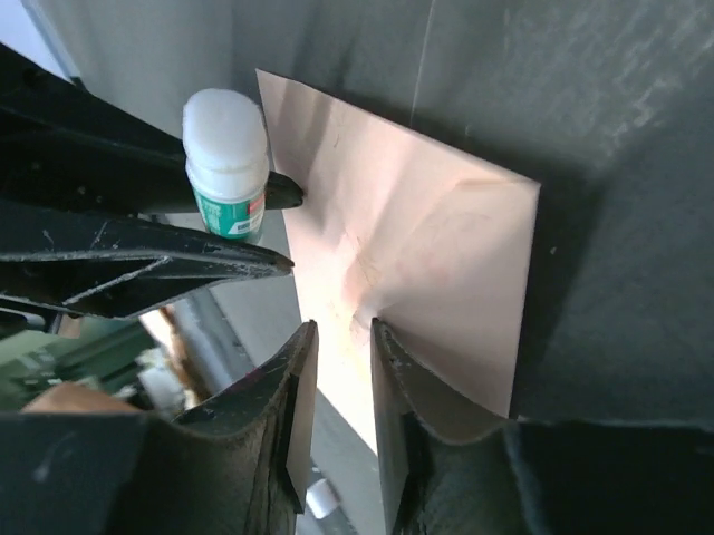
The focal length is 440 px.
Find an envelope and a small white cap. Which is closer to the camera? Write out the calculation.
Envelope: at (409, 234), depth ~ 11.3 cm
Small white cap: at (224, 128), depth ~ 8.8 cm
Compare the depths: 8.8 < 11.3
Answer: small white cap
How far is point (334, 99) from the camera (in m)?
0.115
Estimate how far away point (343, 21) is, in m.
0.100
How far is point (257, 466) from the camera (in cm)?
6.0
